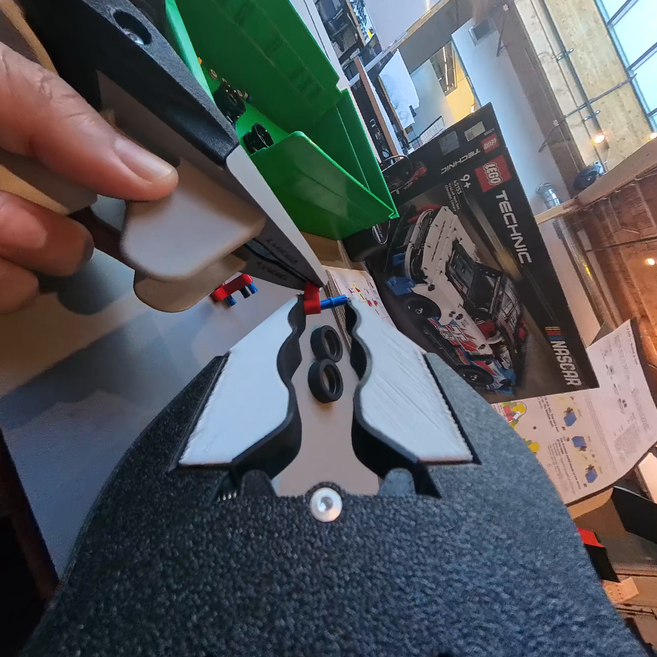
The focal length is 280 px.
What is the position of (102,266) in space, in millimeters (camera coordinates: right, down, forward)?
(-123, -34, 150)

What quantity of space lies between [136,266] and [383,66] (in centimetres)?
489.6

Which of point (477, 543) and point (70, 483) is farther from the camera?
point (70, 483)

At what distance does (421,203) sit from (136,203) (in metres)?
0.482

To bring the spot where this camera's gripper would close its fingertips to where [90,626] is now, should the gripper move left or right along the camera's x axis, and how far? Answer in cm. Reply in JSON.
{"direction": "left", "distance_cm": 3.3}

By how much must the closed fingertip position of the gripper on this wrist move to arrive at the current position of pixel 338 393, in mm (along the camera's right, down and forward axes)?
(10, 79, 122)

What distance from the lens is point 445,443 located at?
67mm

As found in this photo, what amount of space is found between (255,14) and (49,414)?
38.9 cm

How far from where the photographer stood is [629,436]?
1.945ft

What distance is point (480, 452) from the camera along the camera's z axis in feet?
0.214

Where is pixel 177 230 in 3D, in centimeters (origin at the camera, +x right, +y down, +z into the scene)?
(-5.1, -3.3, 9.4)

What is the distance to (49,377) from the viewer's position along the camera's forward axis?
0.118 meters

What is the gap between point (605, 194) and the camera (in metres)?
4.451

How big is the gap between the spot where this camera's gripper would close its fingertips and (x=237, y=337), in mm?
93

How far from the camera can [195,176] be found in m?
0.101

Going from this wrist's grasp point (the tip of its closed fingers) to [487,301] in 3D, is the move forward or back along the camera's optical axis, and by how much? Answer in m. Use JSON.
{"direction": "forward", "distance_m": 0.304}

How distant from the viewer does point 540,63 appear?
4798mm

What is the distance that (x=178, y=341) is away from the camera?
0.171 meters

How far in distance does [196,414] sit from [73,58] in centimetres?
11.1

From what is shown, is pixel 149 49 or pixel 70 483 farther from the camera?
pixel 70 483

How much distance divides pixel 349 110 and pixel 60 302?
1.508ft

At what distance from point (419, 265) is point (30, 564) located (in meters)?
0.522

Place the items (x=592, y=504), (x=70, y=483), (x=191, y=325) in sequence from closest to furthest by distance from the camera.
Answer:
(x=70, y=483) < (x=191, y=325) < (x=592, y=504)

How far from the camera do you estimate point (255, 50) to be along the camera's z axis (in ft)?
1.006

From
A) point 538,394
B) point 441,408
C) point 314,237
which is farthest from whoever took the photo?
point 538,394

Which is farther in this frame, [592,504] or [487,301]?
[592,504]

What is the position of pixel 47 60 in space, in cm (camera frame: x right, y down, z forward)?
(-8.3, -7.9, 8.1)
